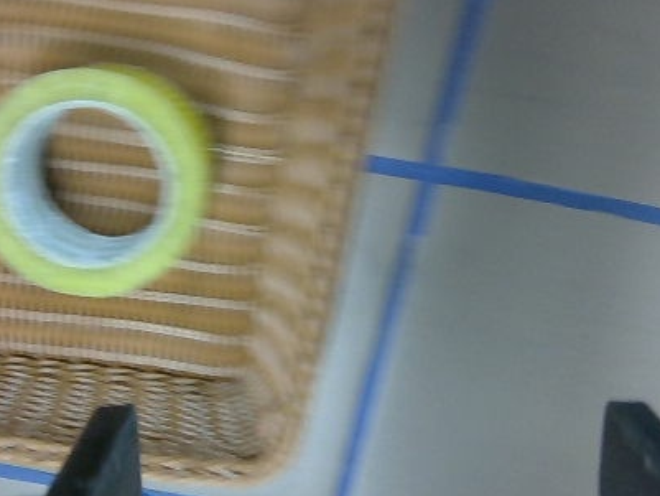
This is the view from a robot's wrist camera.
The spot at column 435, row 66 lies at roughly 40.6 cm from the camera.
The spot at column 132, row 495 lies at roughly 13.9 cm from the camera.
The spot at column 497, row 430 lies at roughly 47.4 cm from the camera.
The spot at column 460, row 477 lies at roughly 48.3 cm from the camera.
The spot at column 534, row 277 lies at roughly 44.4 cm from the camera.
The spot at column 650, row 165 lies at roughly 42.5 cm from the camera.
